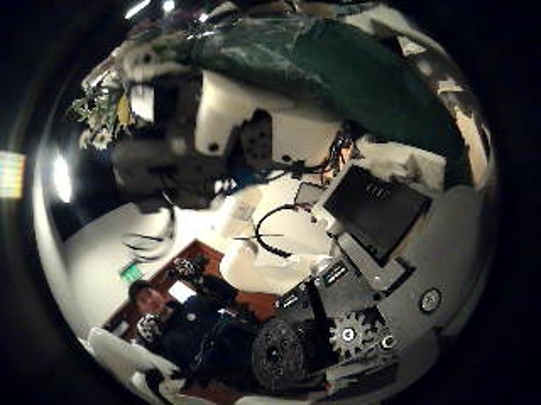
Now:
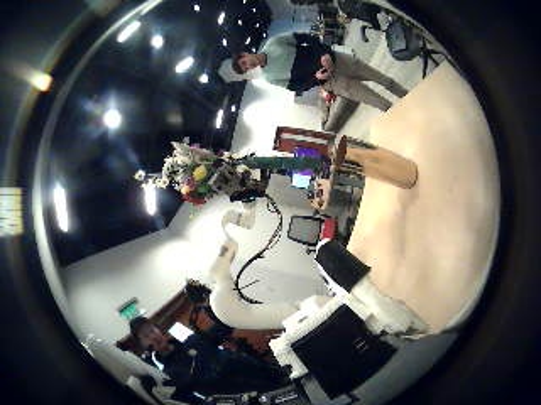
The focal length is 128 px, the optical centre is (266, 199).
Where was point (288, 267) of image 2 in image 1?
[290, 233]
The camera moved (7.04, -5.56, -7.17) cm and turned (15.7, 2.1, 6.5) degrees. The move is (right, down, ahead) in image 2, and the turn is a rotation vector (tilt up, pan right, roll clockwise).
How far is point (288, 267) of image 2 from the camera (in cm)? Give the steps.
Same point in image 1: (290, 233)
Lens distortion: too large to triangulate
Estimated depth ≈ 201.7 cm
